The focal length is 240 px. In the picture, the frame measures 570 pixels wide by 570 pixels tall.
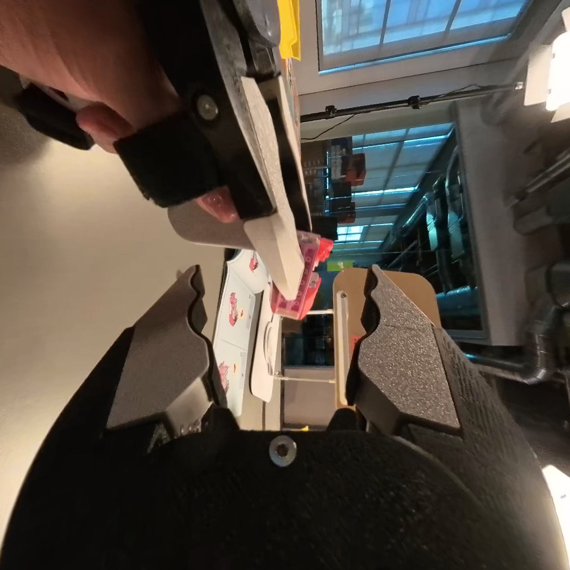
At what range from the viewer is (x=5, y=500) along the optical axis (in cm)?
10.4

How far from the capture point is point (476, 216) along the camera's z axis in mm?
2694

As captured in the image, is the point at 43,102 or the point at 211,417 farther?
the point at 43,102

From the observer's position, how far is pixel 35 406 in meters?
0.12

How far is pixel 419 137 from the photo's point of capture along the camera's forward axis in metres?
4.02

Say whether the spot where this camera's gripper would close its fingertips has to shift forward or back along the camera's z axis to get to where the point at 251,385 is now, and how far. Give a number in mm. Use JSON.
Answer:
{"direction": "forward", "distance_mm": 258}

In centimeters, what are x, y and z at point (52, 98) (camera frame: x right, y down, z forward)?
(-9.7, -7.8, 10.0)

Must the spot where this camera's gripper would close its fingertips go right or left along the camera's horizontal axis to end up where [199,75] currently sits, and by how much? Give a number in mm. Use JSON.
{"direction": "left", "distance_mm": 21}

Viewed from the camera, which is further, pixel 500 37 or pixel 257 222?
pixel 500 37

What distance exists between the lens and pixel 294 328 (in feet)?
10.03

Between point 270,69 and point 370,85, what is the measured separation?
4.00 meters

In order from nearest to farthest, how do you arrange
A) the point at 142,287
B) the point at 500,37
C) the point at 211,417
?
the point at 211,417, the point at 142,287, the point at 500,37

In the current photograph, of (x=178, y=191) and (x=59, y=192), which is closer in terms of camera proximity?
(x=178, y=191)

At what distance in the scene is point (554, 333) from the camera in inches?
85.71

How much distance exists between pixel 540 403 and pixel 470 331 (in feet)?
2.94

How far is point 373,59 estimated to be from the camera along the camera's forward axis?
288.5cm

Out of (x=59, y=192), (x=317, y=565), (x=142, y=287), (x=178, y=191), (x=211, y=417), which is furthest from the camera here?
(x=142, y=287)

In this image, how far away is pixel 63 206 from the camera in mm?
130

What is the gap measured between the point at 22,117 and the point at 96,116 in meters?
0.06

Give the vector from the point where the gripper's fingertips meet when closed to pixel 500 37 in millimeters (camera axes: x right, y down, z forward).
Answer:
(2324, -2657, 2431)

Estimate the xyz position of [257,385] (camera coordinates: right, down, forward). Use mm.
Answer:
(-51, 185, 439)

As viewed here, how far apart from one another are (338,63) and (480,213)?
2469 mm

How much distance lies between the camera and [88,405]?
0.206ft

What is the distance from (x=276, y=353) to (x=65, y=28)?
1.992 ft

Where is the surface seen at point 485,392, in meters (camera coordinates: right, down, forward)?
(0.055, 0.029, 0.065)

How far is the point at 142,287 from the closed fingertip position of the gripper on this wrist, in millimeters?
113

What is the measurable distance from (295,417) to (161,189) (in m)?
4.42
